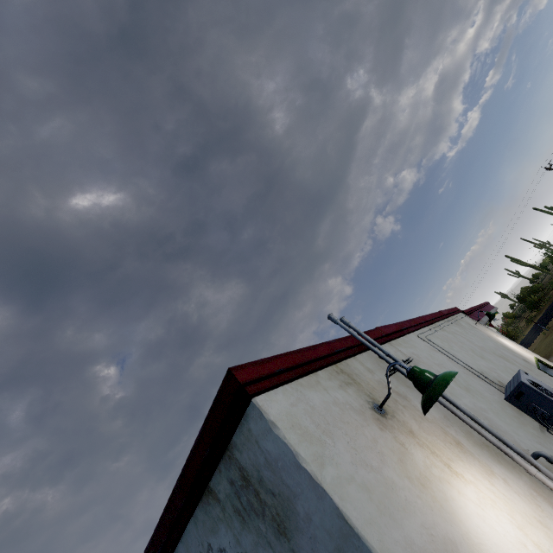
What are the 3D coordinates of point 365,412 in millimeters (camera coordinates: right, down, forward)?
(800, 1218, 2475)

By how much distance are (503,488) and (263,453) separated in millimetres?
2100

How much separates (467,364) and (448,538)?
4.10 meters

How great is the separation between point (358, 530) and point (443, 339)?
536 cm

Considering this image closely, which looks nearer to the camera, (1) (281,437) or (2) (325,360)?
(1) (281,437)

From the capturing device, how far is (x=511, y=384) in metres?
4.33

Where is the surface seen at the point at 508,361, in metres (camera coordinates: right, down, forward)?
(5.45, 2.00, 6.49)

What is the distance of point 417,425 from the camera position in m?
2.63

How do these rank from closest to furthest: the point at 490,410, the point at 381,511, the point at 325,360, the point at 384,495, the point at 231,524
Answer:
the point at 381,511 < the point at 384,495 < the point at 231,524 < the point at 325,360 < the point at 490,410

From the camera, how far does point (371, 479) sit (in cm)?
184

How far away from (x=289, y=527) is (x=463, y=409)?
7.73ft

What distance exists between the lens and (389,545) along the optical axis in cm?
150

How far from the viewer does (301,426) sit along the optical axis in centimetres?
201

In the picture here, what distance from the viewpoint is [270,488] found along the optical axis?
191 cm

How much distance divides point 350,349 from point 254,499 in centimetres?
188

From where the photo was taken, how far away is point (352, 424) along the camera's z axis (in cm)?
225

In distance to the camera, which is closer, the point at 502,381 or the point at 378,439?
the point at 378,439

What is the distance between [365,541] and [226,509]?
3.94 feet

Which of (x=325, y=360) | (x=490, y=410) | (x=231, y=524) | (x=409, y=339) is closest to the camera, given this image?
(x=231, y=524)

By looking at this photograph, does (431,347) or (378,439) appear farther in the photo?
(431,347)

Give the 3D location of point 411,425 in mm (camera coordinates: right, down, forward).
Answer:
(1266, 1395, 2588)

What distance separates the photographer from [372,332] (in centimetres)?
417

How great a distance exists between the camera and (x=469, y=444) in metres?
2.71
